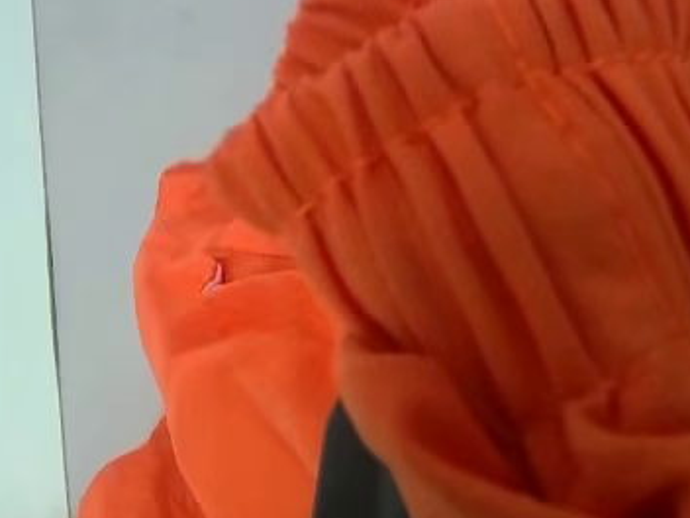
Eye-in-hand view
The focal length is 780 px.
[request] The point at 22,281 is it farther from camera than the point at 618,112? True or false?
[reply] True
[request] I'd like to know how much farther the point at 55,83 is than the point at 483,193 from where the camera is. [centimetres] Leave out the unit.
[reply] 28.9
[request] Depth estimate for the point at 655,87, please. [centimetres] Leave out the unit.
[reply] 5.9
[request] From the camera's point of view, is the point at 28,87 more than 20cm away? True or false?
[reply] True
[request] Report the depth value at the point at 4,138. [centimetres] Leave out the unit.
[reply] 34.8
